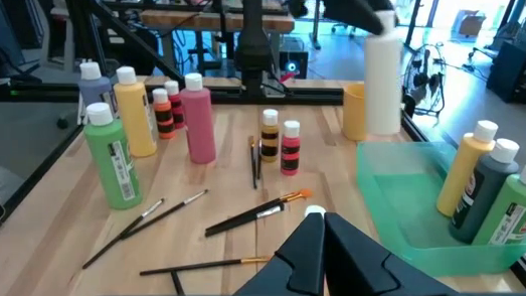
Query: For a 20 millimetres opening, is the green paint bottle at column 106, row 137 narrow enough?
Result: no
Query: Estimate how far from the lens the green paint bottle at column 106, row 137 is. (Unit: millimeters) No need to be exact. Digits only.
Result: 431
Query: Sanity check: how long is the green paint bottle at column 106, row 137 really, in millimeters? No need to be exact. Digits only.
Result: 165
